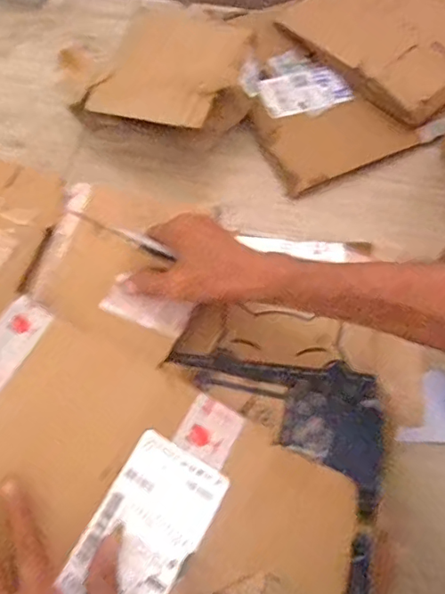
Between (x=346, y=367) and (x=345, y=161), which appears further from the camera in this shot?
(x=345, y=161)

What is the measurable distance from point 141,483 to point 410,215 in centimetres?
49.2

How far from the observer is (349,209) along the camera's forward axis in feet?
2.238

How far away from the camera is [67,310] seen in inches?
18.31

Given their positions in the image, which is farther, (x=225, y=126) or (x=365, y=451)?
(x=225, y=126)

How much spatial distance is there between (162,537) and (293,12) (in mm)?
813

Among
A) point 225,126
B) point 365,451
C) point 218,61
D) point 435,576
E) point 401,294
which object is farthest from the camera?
point 225,126

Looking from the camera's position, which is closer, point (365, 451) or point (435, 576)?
point (365, 451)

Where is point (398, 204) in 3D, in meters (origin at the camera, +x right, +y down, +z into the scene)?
(0.236, -0.126, 0.692)

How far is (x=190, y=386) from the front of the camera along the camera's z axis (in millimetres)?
435

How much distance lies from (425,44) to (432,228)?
0.300m

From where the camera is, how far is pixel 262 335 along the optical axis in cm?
47.5

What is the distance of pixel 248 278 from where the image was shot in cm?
40.4

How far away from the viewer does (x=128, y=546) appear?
1.236ft

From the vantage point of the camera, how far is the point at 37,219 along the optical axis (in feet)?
1.748

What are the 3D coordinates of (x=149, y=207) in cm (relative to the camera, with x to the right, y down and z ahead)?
(-8.0, -9.7, 54.4)

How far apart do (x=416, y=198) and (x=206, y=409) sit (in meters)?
0.449

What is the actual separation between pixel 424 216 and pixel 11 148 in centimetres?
58.9

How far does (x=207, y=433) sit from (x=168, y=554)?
0.089 meters

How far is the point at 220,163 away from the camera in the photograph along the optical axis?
2.345ft

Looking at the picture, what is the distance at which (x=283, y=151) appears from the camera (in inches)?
27.91

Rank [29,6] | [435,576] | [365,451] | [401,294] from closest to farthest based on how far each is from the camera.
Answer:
[401,294] < [365,451] < [435,576] < [29,6]

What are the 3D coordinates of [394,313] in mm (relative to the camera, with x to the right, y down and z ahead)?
(123, 10, 377)
